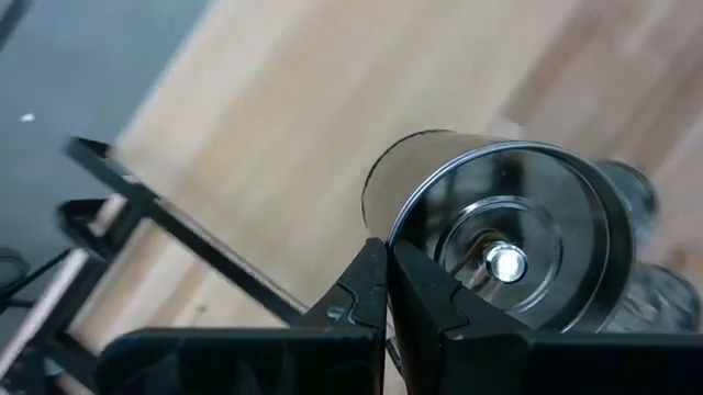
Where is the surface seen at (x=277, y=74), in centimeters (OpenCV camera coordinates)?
(-8.6, -14.3, 39.8)

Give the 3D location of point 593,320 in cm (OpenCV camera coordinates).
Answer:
(8.5, 4.3, 12.6)

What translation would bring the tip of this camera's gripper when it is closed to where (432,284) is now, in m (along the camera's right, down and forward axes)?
(0.006, -0.001, -0.035)

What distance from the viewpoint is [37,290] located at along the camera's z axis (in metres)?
1.34

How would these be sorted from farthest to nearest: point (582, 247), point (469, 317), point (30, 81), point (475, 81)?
point (30, 81) > point (475, 81) > point (582, 247) > point (469, 317)

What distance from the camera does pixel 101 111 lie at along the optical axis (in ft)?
4.24

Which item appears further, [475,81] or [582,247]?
[475,81]

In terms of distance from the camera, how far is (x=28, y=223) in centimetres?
134.6

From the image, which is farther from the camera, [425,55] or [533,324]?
[425,55]

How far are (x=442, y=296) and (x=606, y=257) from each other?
0.09m

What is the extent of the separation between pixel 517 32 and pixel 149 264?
19.10 inches

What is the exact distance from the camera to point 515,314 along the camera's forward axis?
12.8cm

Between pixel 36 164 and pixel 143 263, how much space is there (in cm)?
133.1

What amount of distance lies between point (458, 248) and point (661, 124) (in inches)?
14.57

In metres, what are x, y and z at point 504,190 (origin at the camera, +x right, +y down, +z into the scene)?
(0.051, -0.004, 0.120)

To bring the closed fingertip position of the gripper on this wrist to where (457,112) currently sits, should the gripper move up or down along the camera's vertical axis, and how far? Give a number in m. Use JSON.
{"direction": "up", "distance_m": 0.115}

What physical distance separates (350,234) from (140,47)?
1.31 metres

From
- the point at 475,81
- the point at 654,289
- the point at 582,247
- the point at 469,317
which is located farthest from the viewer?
the point at 475,81

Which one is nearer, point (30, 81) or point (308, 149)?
point (308, 149)

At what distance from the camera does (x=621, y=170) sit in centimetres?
28.0

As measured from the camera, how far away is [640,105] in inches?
14.03

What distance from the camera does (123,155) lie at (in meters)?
0.41

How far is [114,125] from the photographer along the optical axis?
129.2cm

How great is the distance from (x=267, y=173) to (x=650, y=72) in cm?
41.2

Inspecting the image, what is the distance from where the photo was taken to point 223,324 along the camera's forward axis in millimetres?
404

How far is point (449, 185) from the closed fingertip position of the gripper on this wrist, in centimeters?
3.4

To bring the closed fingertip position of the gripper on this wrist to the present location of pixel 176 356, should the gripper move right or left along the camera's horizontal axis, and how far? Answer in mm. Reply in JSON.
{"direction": "left", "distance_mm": 28}
